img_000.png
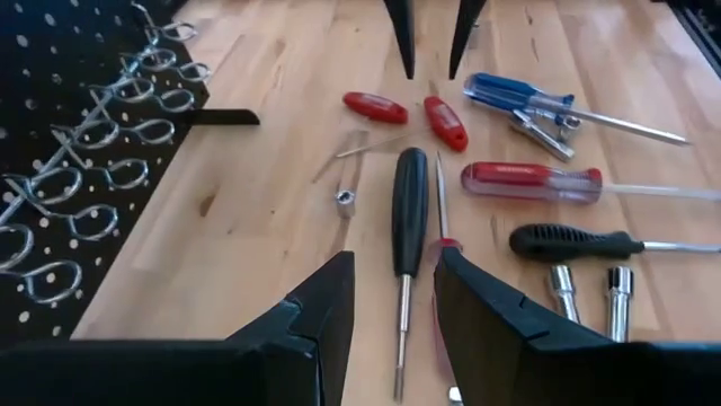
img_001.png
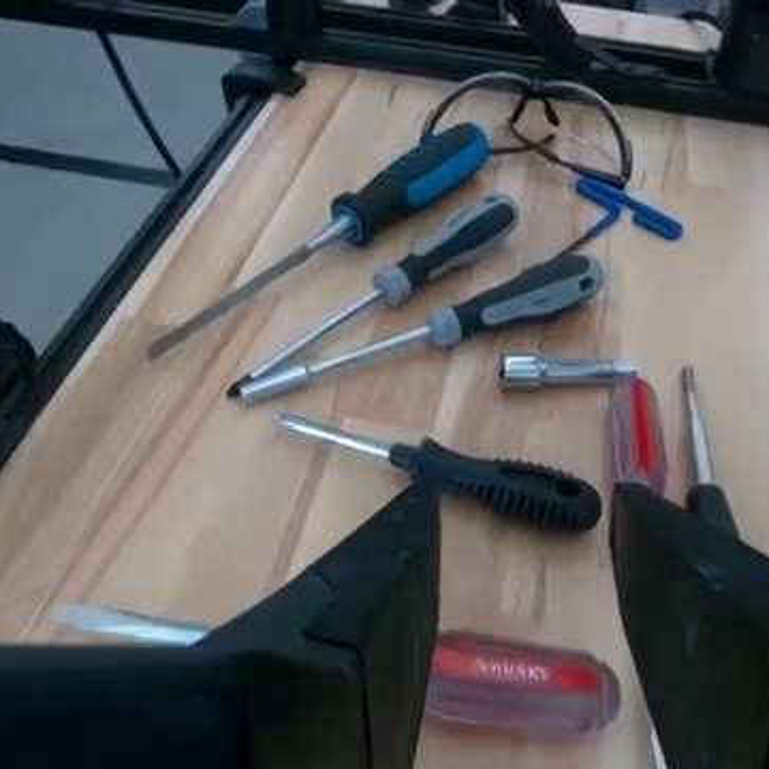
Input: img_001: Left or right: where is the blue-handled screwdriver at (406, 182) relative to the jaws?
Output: I'd say left.
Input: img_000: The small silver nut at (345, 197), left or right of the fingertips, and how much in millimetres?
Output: Roughly 26 millimetres left.
